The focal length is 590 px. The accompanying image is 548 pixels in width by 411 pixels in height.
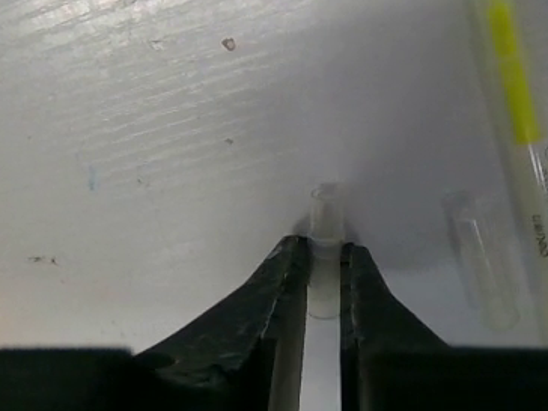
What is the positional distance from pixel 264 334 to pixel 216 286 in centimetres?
7.4

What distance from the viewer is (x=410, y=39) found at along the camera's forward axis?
0.127m

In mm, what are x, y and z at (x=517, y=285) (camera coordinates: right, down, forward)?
(64, 21, 149)

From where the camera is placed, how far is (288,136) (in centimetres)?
14.0

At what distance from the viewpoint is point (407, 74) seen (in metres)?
0.130

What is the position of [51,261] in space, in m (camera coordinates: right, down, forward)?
(-0.058, 0.015, 0.164)

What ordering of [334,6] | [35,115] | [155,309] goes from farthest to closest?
1. [155,309]
2. [35,115]
3. [334,6]

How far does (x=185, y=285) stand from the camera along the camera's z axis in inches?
6.38

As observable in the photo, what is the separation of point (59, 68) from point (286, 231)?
0.065 metres

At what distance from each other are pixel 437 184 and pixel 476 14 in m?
0.041

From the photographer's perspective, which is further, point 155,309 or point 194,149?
point 155,309

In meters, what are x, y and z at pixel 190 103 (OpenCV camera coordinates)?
(-0.019, -0.024, 0.140)

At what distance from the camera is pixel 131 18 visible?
0.134 metres

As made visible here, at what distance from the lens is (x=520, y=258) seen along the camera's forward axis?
0.146 metres

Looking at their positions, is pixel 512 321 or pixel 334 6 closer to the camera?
pixel 334 6

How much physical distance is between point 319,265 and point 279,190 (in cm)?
2.3

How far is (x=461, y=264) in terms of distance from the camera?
14.9cm

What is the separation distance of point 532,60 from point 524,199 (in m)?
0.034

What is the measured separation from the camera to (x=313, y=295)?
0.158 m

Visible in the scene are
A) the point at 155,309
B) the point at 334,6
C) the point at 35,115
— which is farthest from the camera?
the point at 155,309

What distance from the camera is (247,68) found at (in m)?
0.135

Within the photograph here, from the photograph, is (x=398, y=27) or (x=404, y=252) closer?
(x=398, y=27)

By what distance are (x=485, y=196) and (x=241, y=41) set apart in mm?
68
